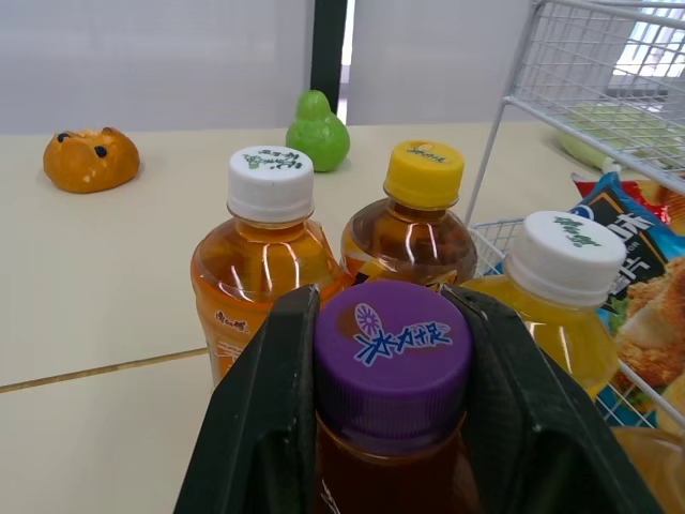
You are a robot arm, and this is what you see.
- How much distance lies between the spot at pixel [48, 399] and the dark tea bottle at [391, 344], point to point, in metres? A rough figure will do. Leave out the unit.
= 0.24
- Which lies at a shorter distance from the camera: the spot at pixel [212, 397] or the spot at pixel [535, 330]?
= spot at pixel [212, 397]
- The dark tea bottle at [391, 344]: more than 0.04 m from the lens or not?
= yes
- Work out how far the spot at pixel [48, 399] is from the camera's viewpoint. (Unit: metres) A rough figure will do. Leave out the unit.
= 0.23
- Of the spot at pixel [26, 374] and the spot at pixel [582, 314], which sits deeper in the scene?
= spot at pixel [26, 374]
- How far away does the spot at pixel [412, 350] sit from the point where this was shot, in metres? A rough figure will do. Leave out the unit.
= 0.08
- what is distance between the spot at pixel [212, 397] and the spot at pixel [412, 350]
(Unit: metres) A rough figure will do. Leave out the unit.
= 0.03
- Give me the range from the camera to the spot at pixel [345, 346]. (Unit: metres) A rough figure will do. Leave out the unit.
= 0.08
